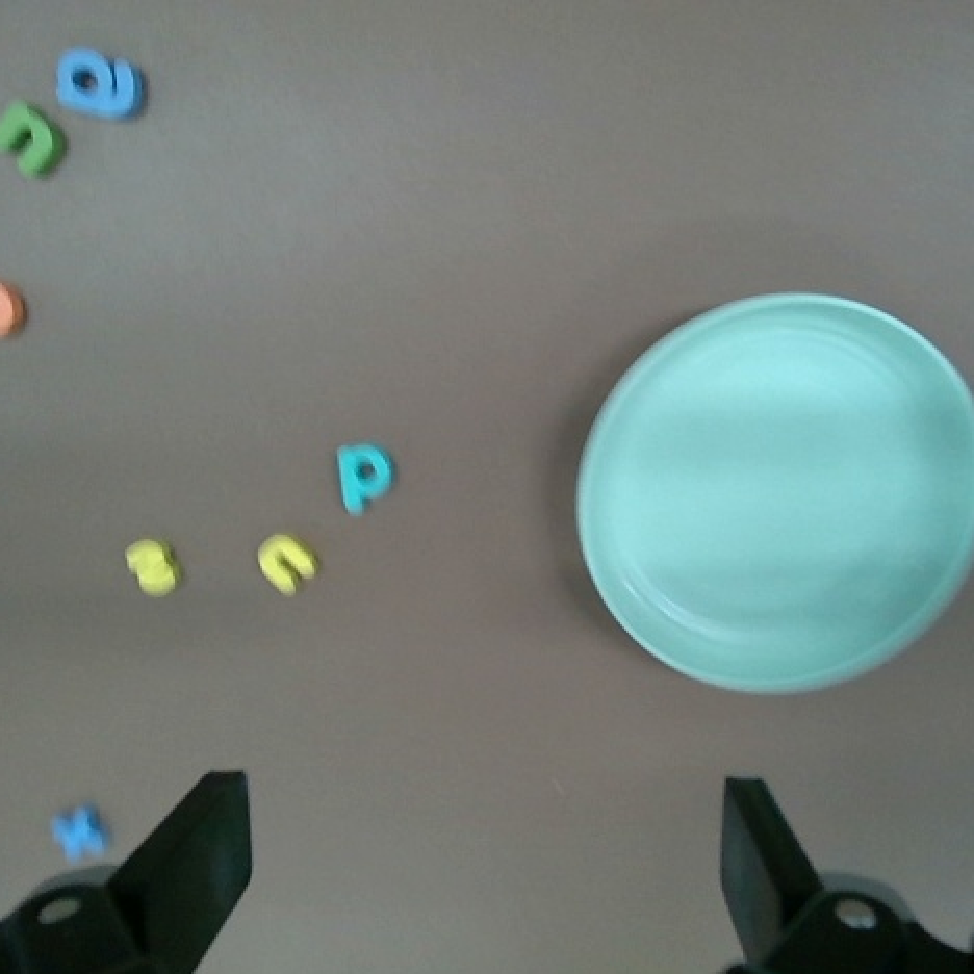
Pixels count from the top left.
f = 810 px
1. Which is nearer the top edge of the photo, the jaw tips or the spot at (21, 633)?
the spot at (21, 633)
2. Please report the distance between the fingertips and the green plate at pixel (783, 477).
28.3 cm
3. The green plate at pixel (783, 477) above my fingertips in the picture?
yes
